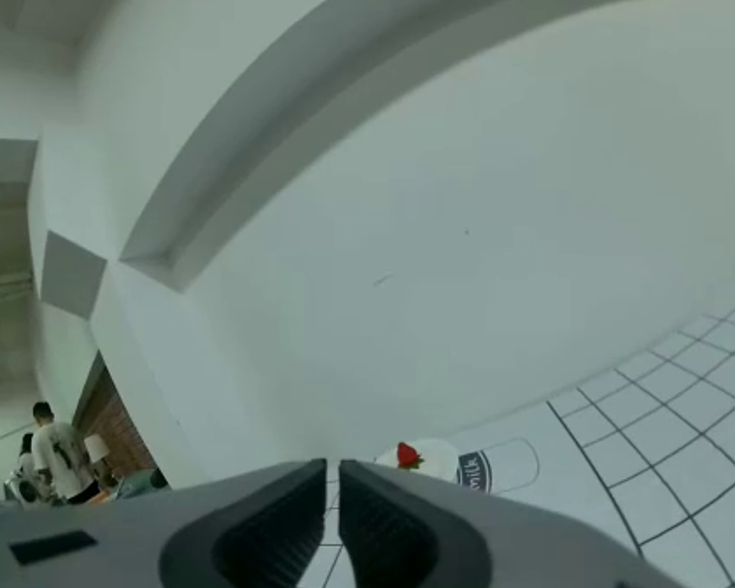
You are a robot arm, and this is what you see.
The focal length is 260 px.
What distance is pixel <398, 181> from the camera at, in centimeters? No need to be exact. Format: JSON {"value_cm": 46}
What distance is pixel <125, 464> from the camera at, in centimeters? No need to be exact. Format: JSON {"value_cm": 113}
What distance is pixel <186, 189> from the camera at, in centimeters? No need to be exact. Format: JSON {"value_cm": 52}
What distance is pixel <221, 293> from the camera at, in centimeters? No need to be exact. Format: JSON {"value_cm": 63}
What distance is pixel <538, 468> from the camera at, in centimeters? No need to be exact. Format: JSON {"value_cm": 25}
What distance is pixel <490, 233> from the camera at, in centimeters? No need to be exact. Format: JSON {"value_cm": 43}
